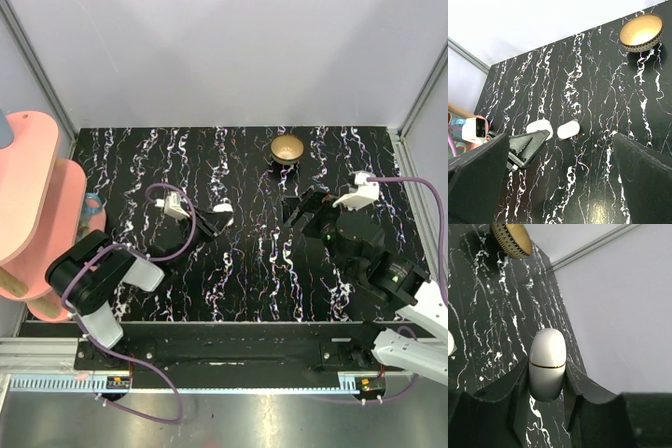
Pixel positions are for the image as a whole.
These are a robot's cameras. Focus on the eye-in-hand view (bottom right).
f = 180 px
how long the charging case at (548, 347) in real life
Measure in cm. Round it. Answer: 5 cm.
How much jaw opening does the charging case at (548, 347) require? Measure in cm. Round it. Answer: 2 cm.
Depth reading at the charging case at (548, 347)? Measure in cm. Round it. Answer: 11 cm.
